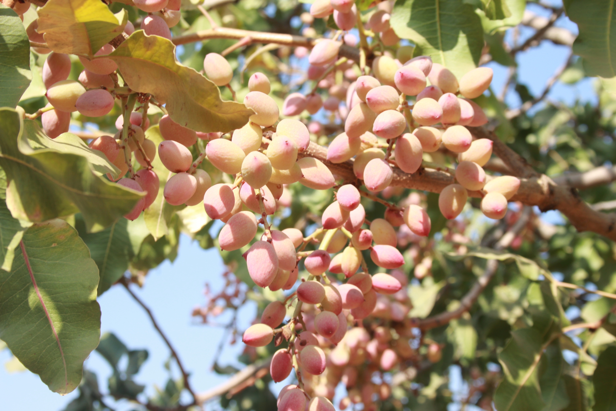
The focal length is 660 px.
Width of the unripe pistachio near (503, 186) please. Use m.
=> Approx. 0.013 m.
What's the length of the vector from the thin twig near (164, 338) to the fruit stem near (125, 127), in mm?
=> Approx. 353 mm.
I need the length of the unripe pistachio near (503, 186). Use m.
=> Approx. 0.021 m.
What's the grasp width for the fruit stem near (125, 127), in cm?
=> Approx. 0.3 cm.
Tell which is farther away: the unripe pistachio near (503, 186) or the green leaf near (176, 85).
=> The unripe pistachio.
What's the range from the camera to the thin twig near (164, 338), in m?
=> Approx. 0.642 m.
